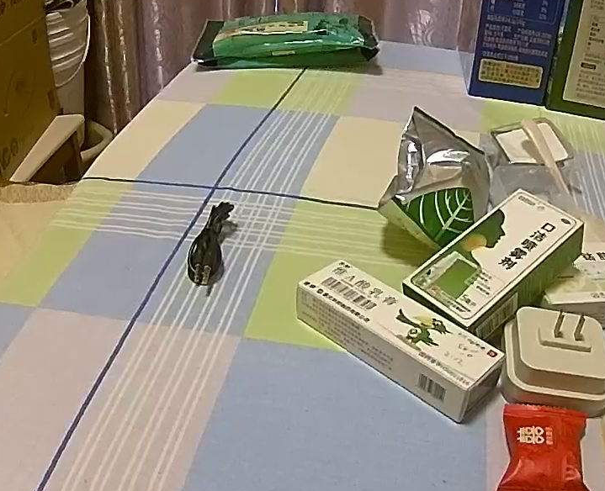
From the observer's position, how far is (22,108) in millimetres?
1292

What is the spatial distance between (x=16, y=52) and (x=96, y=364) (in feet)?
3.700

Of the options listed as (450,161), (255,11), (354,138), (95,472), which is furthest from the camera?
(255,11)

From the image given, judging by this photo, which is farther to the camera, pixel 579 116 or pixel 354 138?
pixel 579 116

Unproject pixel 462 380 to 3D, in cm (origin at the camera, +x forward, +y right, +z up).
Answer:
(31.1, 8.2, -6.9)

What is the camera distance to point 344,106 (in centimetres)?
67.2

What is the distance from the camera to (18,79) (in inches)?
49.49

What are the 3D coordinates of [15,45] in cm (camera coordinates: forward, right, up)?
(121.8, -62.1, 45.0)

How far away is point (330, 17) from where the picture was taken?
777 mm

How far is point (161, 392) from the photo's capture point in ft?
1.114

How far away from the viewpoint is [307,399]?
33.6 cm

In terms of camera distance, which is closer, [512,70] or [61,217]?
[61,217]

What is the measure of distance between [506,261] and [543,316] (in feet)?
0.134

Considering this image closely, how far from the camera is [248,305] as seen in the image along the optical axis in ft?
1.322

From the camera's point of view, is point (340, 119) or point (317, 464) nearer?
point (317, 464)

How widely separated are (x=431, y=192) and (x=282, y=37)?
0.391 meters

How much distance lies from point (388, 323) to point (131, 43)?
1.592 meters

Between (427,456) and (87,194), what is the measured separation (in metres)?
0.369

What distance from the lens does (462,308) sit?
1.153ft

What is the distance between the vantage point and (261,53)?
751mm

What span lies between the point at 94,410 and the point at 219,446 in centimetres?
7.7

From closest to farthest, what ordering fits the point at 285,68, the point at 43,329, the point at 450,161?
the point at 43,329 → the point at 450,161 → the point at 285,68

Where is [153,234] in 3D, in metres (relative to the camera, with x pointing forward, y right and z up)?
(0.472, -0.113, 0.010)
